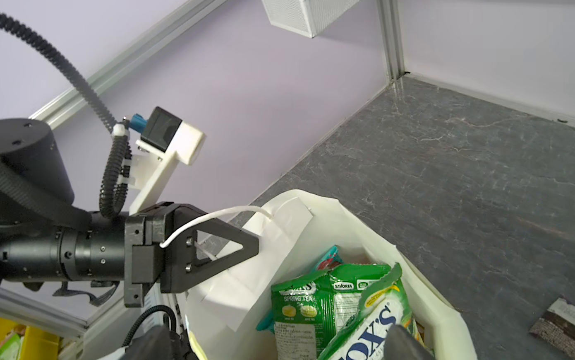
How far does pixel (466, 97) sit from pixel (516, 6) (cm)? Approximately 17.3 cm.
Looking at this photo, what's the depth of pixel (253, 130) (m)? Approximately 0.648 m.
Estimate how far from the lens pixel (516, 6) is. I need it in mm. Approximately 486 mm.
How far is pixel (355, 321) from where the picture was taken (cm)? Approximately 24.6 cm.
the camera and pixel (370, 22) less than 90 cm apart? Yes.
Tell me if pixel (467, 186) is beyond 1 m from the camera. No.
